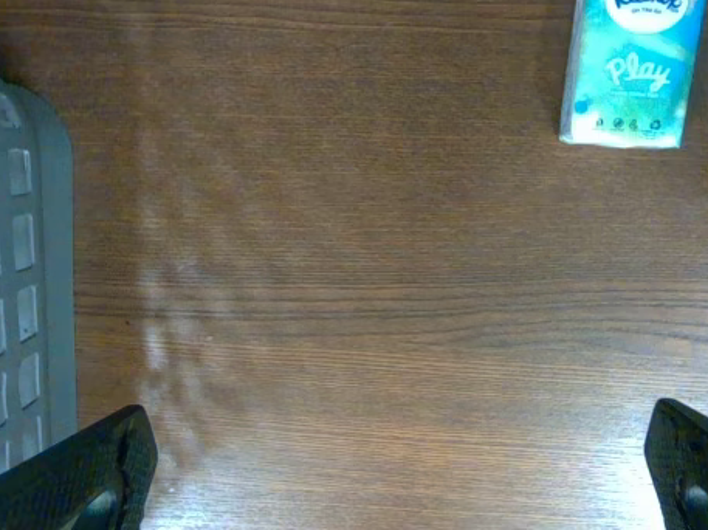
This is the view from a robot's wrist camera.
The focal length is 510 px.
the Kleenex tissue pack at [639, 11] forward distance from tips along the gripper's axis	18 centimetres
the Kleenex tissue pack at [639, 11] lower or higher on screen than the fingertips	Higher
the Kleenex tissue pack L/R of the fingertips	Right
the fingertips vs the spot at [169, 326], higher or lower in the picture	Lower
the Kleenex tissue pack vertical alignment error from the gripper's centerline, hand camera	Up 7 centimetres
